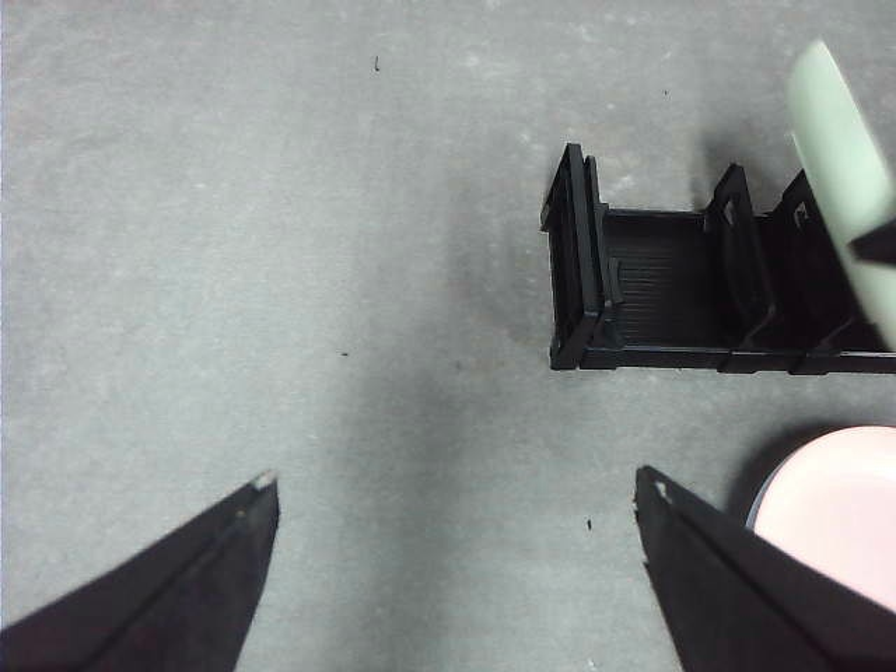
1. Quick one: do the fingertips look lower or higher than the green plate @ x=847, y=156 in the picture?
In the picture, the fingertips appear lower than the green plate @ x=847, y=156.
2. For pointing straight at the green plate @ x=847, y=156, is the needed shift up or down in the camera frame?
The gripper should go up.
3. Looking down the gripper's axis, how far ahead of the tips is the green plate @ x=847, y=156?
It's 20.8 cm.
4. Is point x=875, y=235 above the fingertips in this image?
Yes.
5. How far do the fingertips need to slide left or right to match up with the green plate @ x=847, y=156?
I'd say 18.3 cm right.
